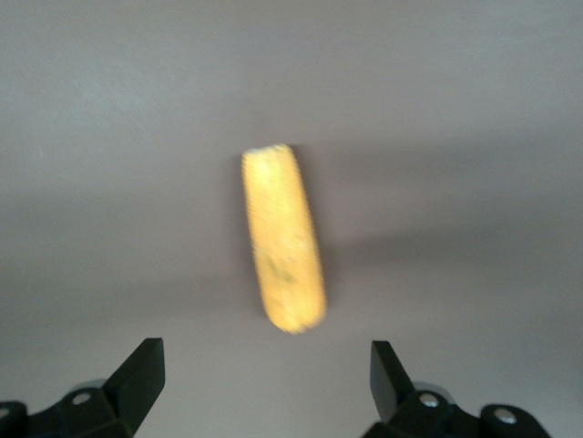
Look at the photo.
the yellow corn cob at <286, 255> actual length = 15 cm
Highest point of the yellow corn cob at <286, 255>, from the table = 5 cm
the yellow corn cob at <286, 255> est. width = 5 cm
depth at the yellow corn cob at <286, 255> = 27 cm
